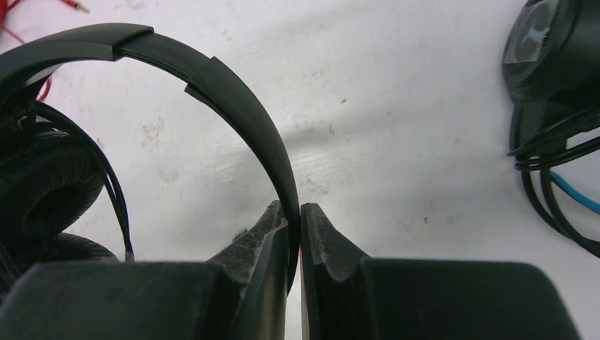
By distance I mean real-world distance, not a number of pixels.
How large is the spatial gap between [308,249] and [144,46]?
7.7 centimetres

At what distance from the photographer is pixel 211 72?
9.6 centimetres

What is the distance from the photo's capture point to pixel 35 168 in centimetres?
12.8

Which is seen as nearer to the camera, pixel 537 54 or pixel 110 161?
pixel 537 54

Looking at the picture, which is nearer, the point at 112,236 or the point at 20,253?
the point at 20,253

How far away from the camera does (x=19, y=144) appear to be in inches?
4.91

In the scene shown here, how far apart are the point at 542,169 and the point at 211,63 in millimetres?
230

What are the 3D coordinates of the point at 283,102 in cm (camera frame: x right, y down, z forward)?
(-1.6, -6.6, 30.5)

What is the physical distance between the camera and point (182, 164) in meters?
0.33

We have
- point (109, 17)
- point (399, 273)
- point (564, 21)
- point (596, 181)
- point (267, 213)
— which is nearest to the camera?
point (399, 273)

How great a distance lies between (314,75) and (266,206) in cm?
13.4

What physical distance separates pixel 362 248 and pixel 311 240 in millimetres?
210

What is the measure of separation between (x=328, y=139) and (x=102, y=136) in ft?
0.82

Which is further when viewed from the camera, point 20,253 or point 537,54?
point 537,54

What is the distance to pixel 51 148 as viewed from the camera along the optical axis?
0.13 meters

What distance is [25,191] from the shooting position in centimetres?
12.6

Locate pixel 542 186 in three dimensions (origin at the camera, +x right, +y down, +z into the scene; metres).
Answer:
(0.172, 0.012, 0.221)

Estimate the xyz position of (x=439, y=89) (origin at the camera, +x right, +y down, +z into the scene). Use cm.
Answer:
(12.4, -7.1, 27.7)

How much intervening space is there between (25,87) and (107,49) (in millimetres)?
48

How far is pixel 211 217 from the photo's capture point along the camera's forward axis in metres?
0.32

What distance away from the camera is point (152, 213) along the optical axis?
1.095 feet

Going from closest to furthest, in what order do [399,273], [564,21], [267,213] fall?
[399,273], [267,213], [564,21]

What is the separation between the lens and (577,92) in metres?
0.19
